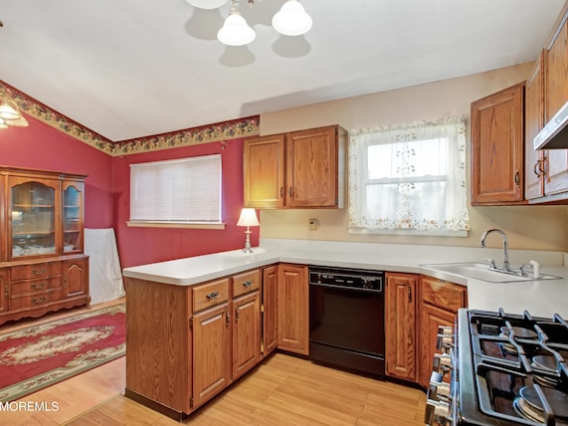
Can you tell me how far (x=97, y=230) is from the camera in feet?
15.3

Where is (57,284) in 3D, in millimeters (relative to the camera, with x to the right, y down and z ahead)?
(-2783, 872, 3843)

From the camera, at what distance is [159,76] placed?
3199 mm

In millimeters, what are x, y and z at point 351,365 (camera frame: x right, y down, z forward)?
(531, 1202, 2516)

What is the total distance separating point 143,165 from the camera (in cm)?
468

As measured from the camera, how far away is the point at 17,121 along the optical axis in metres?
2.75

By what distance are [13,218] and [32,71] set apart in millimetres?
1670

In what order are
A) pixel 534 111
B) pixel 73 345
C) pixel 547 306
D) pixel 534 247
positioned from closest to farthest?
pixel 547 306, pixel 534 111, pixel 534 247, pixel 73 345

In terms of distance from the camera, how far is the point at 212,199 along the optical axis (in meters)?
4.04

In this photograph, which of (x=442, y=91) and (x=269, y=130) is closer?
(x=442, y=91)

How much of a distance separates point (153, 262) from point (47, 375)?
2.22 m

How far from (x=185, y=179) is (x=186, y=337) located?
2.79 meters

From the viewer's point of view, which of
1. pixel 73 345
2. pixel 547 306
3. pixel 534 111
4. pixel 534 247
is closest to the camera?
pixel 547 306

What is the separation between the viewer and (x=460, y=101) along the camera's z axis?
2.68 m

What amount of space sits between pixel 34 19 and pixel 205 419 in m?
3.50

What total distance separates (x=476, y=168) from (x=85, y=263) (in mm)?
4524

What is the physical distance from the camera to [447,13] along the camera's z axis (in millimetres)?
2087

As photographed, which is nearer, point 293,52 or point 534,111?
point 534,111

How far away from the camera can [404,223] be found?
112 inches

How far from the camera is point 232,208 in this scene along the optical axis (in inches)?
152

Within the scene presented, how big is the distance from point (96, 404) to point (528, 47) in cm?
386

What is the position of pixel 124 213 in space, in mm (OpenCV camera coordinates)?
(-2487, 8, 4914)
